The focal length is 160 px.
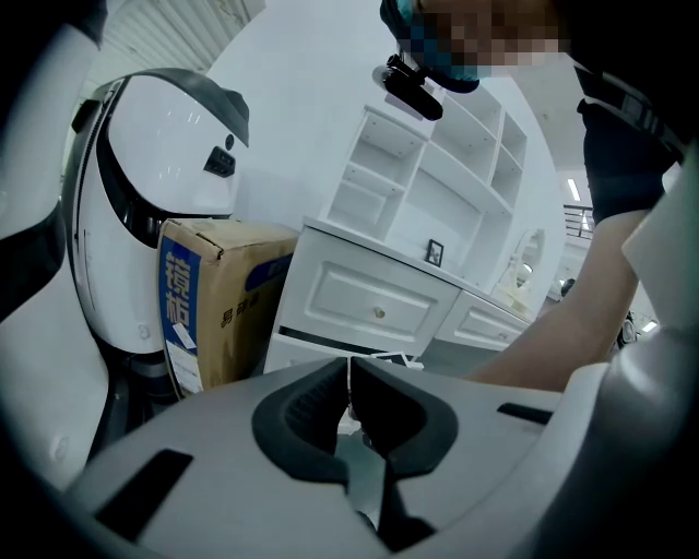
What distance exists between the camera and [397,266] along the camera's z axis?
0.329 meters

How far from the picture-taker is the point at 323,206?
0.674 metres

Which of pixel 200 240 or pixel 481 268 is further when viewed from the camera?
pixel 481 268

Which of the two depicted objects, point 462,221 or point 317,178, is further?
point 462,221

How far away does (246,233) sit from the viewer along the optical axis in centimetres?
36.4

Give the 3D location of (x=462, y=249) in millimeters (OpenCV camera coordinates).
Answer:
(853, -209, 1079)

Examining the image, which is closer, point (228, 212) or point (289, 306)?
point (289, 306)

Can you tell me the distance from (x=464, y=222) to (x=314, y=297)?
47.95 inches

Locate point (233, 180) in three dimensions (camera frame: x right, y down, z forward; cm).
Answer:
(-47.1, -40.1, 54.7)

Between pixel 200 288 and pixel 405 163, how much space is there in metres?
0.972

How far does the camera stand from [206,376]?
0.964ft

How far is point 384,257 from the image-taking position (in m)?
0.320

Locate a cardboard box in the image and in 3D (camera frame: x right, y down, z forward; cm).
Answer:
[218, 300], at (-24.3, 4.4, 26.7)

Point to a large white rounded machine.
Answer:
(163, 163)

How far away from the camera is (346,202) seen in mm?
889

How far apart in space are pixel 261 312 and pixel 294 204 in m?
0.649

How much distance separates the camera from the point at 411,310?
0.366m

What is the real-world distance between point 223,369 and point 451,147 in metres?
1.585

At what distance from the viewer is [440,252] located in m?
1.035

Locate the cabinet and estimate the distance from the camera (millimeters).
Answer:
(370, 300), 344 millimeters
